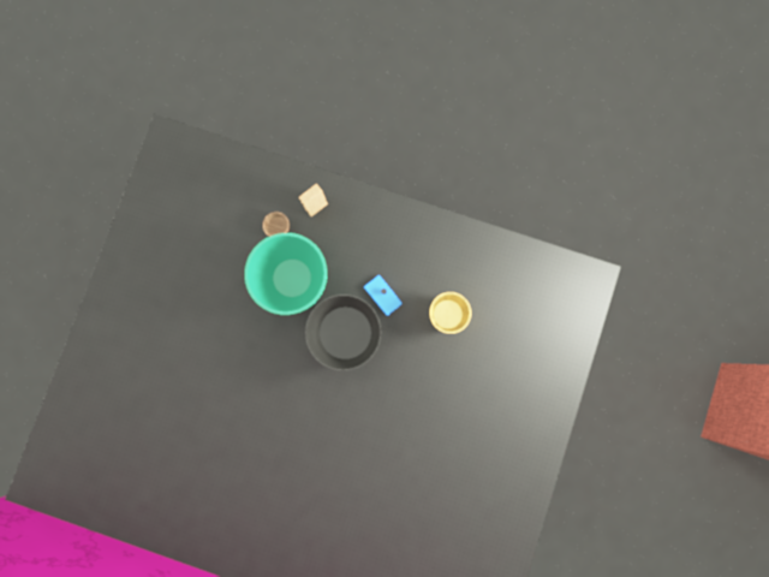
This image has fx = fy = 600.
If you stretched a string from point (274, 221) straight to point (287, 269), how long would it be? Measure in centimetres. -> 10 cm
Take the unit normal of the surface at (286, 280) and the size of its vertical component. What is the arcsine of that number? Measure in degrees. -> 90 degrees
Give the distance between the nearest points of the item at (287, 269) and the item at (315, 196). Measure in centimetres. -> 6 cm
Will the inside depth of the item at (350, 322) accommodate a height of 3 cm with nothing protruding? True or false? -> true
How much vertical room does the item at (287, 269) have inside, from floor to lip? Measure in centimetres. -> 7 cm
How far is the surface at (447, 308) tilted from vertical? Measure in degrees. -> 89 degrees
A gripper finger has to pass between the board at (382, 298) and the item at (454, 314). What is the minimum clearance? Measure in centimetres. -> 6 cm
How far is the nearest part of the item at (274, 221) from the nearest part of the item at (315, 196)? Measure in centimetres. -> 4 cm
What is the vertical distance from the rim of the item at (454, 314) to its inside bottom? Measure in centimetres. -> 5 cm
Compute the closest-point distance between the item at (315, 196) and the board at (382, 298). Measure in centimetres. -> 18 cm
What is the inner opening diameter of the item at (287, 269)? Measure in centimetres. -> 15 cm
